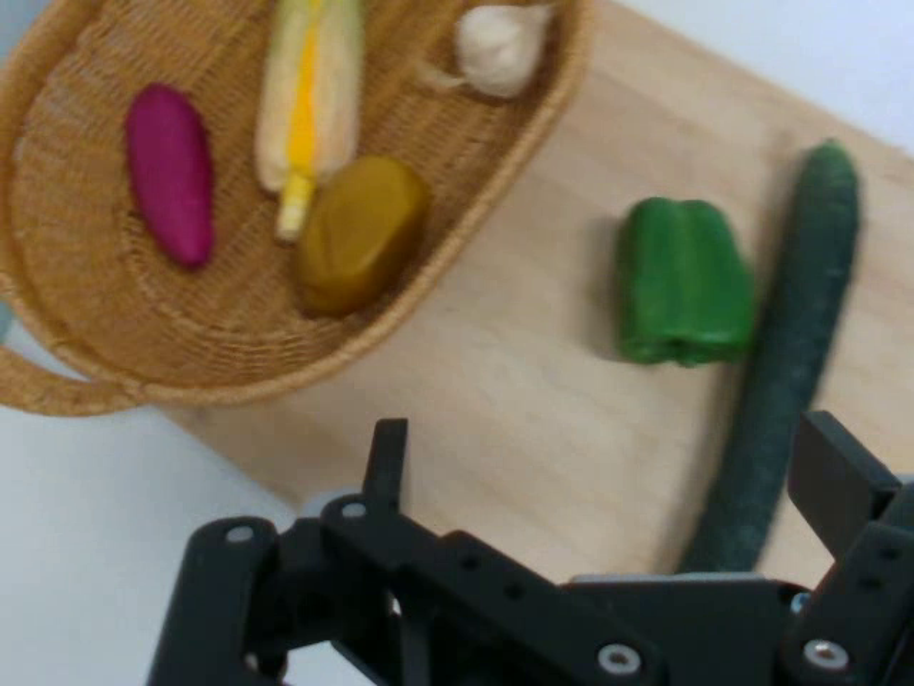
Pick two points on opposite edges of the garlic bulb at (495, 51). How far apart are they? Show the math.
True span ≈ 4.7 cm
Opposite edges: (457, 51), (543, 51)
Span in the image = 543 - 457 = 86 px
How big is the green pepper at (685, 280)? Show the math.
True span ≈ 8.1 cm
Opposite edges: (685, 202), (685, 365)
Span in the image = 365 - 202 = 163 px
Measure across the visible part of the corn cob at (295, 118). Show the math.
True span ≈ 5.3 cm
Opposite edges: (260, 116), (359, 123)
Span in the image = √((359 - 260)² + (123 - 116)²) = 99 px
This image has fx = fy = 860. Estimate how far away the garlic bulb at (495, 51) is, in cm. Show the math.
Depth = focal length × true span / span in the image = 860 × 4.7 / 86 = 47.0 cm
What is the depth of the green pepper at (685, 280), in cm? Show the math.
Depth = focal length × true span / span in the image = 860 × 8.1 / 163 = 42.7 cm
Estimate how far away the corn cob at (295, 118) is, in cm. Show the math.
Depth = focal length × true span / span in the image = 860 × 5.3 / 99 = 46.0 cm
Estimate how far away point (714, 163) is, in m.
0.494
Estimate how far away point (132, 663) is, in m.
0.471
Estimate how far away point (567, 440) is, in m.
0.464
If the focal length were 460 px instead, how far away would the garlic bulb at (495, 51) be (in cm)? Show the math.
Depth = focal length × true span / span in the image = 460 × 4.7 / 86 = 25.1 cm
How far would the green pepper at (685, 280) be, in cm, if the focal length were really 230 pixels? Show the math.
Depth = focal length × true span / span in the image = 230 × 8.1 / 163 = 11.4 cm
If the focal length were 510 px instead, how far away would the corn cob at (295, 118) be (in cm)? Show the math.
Depth = focal length × true span / span in the image = 510 × 5.3 / 99 = 27.3 cm
